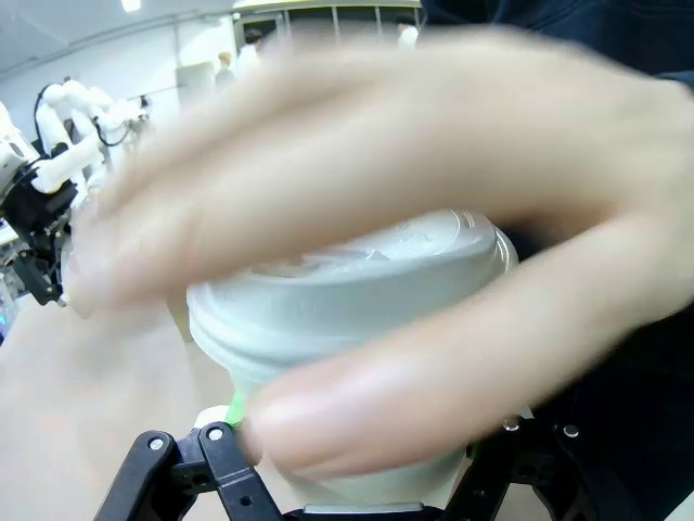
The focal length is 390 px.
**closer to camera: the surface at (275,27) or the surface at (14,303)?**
The surface at (14,303), by the look of it.

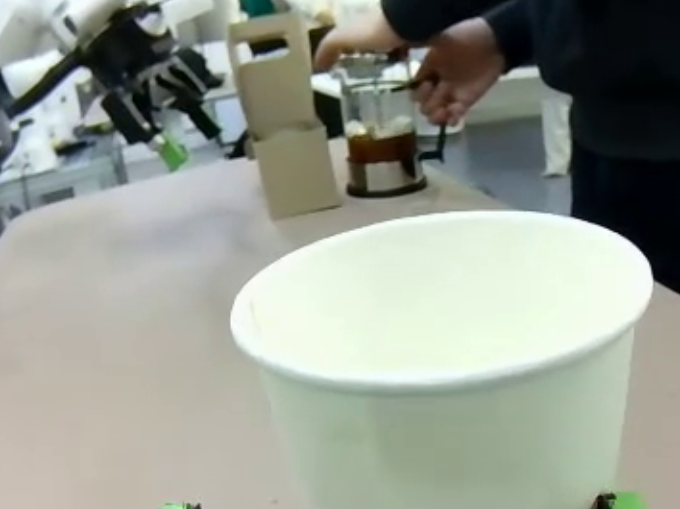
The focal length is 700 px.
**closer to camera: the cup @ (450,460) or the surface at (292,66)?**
The cup @ (450,460), by the look of it.

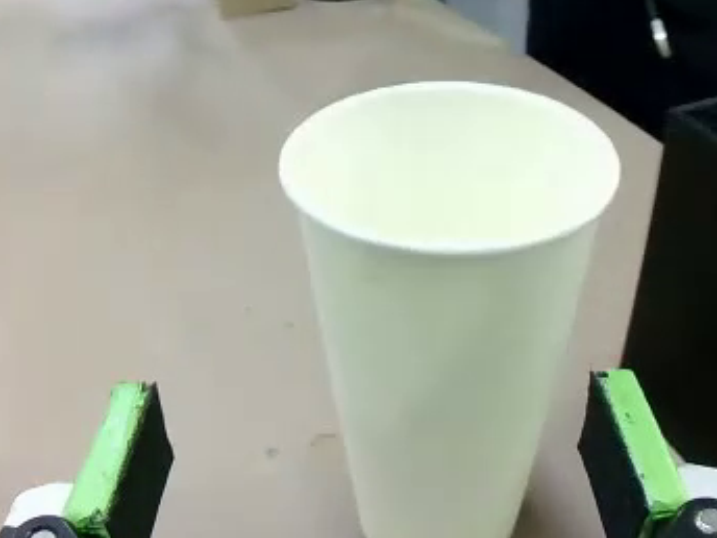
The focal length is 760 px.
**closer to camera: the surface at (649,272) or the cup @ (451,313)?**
The cup @ (451,313), by the look of it.

